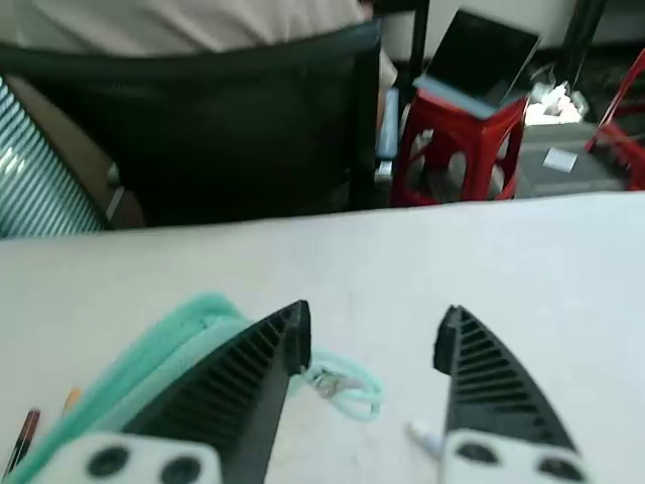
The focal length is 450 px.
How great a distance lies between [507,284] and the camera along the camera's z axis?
0.448 meters

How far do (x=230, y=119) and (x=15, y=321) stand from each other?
0.317 meters

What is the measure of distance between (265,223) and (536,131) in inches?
65.71

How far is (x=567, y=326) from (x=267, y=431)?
0.389m

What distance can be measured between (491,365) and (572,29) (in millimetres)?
2303

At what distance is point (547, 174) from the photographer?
1.689m

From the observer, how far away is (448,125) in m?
1.280

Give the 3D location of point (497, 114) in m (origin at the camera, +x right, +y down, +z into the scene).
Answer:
(0.443, -0.343, 1.224)

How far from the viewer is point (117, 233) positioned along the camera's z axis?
53.1 cm

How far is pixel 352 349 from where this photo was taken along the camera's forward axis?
1.344 feet

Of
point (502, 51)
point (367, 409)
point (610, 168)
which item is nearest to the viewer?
point (367, 409)

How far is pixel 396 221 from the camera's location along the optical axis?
1.684 ft

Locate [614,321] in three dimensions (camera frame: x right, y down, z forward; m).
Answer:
(0.257, 0.072, 0.415)

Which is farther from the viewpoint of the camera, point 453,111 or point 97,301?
point 453,111

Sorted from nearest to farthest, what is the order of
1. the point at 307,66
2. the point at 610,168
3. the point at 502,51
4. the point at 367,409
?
1. the point at 367,409
2. the point at 307,66
3. the point at 502,51
4. the point at 610,168

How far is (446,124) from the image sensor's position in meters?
1.282

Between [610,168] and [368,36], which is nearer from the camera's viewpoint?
[368,36]

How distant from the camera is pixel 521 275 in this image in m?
0.454

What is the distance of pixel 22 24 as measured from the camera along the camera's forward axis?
0.511 meters

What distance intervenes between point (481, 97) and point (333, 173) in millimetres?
694

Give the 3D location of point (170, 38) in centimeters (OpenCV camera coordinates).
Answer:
(-17.1, -21.5, 48.2)

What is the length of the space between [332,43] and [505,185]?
3.980 ft

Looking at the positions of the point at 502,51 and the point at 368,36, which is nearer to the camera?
the point at 368,36
